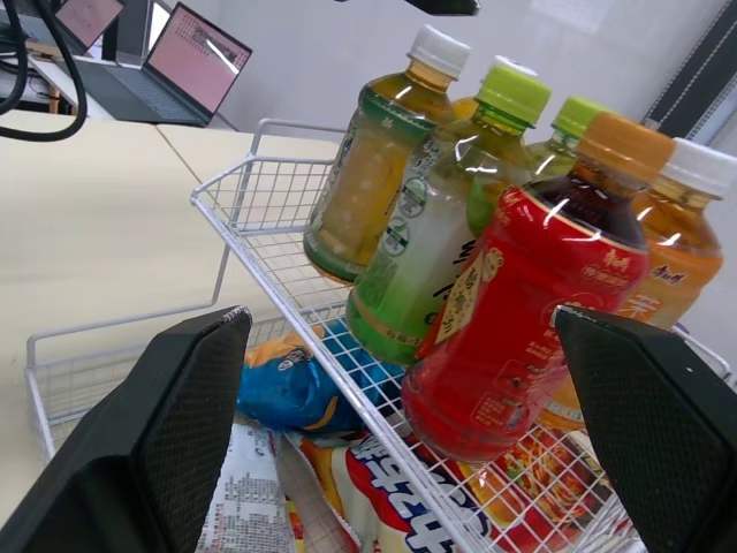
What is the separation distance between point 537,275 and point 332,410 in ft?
0.60

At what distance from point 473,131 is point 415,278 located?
0.263ft

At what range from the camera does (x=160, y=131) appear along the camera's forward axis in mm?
725

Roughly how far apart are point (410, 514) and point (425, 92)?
0.25m

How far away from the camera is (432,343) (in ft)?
0.75

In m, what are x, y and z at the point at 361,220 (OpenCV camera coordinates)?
(-0.007, -0.037, 0.291)

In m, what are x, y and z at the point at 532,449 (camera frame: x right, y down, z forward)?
(0.112, 0.120, 0.313)

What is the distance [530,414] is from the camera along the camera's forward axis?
0.21 meters

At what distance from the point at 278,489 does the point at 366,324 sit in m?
0.13

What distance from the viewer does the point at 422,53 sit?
0.25 m

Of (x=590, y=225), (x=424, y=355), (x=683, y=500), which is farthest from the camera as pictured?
(x=424, y=355)

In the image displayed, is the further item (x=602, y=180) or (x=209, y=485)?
(x=602, y=180)

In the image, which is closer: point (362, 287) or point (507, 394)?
point (507, 394)

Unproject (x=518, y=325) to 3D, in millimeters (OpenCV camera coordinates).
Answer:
(61, 19, 186)

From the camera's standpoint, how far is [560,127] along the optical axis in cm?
25.8

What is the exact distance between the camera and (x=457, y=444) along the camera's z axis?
0.725 ft

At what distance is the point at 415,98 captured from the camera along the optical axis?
0.851 ft

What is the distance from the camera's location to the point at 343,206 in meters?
0.29

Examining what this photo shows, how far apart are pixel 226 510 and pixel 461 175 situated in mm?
226

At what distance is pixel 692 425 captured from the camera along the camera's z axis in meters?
0.06

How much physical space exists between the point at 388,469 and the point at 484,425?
0.10 meters

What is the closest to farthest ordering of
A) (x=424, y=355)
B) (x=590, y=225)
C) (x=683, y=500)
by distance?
(x=683, y=500) → (x=590, y=225) → (x=424, y=355)

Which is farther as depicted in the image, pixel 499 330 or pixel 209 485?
pixel 499 330
